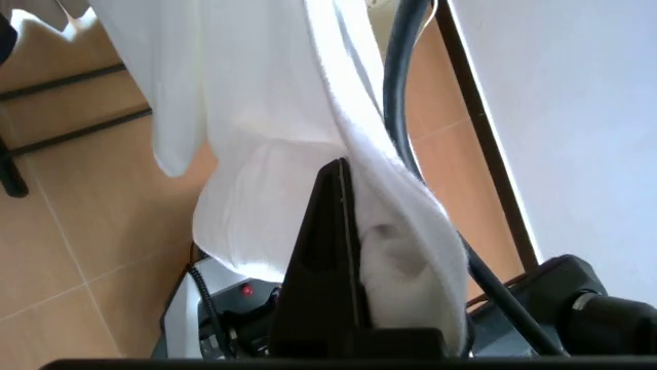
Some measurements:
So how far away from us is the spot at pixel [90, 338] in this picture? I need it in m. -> 1.009 meters
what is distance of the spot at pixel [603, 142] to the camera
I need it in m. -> 1.127 meters
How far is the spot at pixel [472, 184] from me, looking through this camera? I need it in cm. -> 153.7 centimeters
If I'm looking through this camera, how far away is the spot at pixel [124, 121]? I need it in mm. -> 1086 millimeters
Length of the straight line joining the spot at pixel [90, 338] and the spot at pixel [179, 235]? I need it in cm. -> 38.7 centimeters
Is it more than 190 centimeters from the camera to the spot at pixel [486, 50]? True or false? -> false
